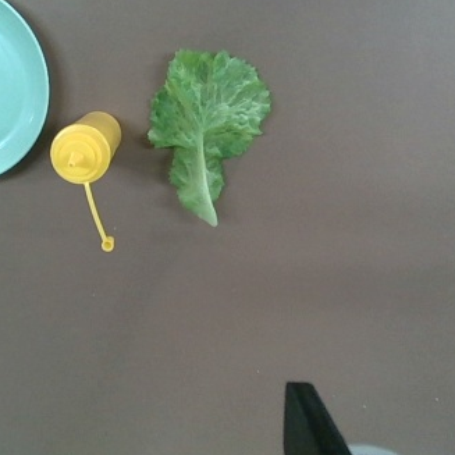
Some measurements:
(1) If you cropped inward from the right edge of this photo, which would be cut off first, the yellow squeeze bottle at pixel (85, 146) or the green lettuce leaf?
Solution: the green lettuce leaf
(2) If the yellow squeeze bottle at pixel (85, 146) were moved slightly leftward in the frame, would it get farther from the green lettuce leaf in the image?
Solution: yes
